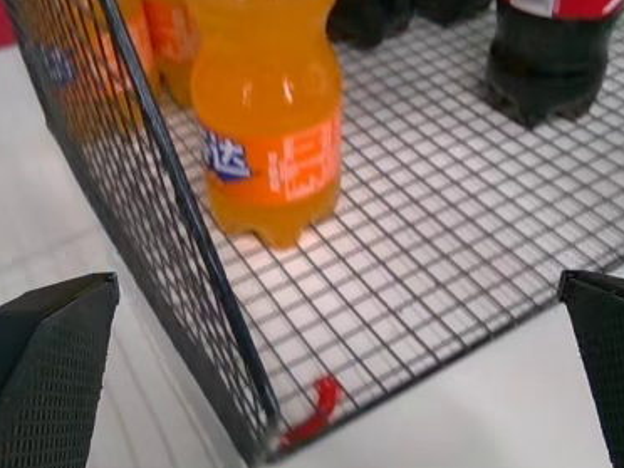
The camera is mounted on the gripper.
Operator: Is the gap between the camera and the point at (480, 170) smaller than 5.5 in?
Robot: nope
Operator: Does the point at (155, 126) fall at a range of less than 2 in from the camera?
Robot: nope
Operator: Seen from the camera, which is farther off, the point at (462, 47) or the bottles at (265, 76)?
Robot: the point at (462, 47)
Operator: How far is the point at (363, 314) from me, looking through this camera in inches?
Robot: about 10.7 in
Operator: Distance of the point at (462, 47) relative to the bottles at (265, 76) in inches?
Robot: about 8.6 in
Operator: From where this photo was taken, how far away is the point at (314, 123) in inches?
Robot: about 10.2 in
